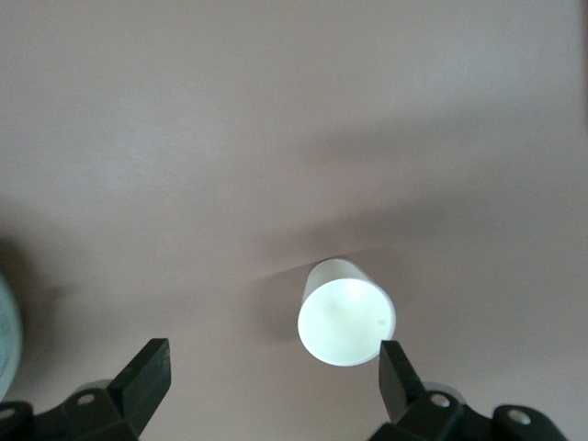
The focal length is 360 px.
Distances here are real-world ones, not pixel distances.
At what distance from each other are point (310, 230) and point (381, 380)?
0.215m

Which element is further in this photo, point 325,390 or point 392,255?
point 325,390

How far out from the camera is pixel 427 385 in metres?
0.396

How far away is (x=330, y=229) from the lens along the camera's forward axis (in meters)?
0.353

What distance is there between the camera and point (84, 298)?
0.355 meters

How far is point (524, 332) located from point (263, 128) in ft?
1.166

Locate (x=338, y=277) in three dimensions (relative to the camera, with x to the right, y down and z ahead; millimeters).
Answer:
(33, 43, 284)

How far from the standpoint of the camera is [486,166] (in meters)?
0.348

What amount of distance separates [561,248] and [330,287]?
0.879 feet

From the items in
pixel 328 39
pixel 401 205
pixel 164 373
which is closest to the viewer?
pixel 164 373

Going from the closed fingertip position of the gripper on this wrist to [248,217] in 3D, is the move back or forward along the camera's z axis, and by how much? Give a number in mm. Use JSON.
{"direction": "forward", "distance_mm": 182}

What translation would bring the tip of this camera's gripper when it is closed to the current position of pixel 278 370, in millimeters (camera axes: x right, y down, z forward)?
(-9, 96, 219)

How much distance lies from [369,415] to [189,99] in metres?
0.384

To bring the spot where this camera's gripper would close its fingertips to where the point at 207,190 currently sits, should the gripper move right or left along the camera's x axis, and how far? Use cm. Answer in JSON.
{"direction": "left", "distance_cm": 7.5}

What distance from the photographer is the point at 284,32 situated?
31.3 cm

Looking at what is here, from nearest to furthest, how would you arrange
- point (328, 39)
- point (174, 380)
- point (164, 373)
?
point (164, 373) < point (328, 39) < point (174, 380)

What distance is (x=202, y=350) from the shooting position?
374mm

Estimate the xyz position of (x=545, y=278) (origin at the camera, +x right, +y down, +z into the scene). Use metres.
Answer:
(0.266, 0.058, 0.378)

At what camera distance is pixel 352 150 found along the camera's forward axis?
1.109ft

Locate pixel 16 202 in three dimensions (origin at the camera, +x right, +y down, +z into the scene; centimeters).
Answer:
(-26.4, -2.1, 33.1)

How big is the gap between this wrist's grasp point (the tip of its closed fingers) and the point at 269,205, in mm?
199

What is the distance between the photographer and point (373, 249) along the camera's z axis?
1.182 feet

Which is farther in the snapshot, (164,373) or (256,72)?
(256,72)

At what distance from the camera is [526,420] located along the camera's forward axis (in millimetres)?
93

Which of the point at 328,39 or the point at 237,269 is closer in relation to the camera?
the point at 328,39

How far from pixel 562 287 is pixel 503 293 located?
67 mm

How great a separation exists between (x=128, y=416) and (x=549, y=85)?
41.7 cm
